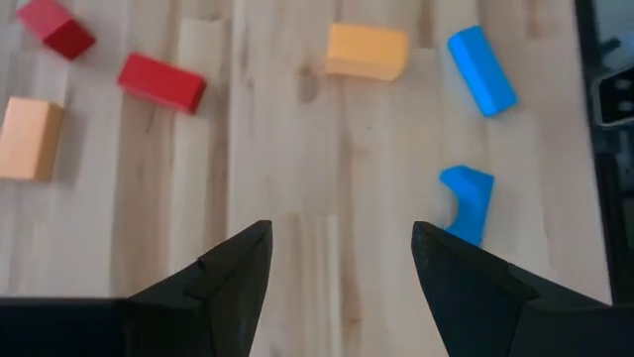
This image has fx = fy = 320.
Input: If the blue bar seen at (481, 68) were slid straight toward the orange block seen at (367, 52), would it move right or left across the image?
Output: left
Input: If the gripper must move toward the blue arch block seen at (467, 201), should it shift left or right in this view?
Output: right
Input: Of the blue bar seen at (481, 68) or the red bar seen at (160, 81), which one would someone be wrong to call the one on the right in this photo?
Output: the red bar
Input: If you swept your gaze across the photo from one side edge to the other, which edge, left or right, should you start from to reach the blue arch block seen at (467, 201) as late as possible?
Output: left
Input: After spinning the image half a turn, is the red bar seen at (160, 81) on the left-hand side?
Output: no
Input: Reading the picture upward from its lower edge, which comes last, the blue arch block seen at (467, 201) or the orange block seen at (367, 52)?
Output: the orange block
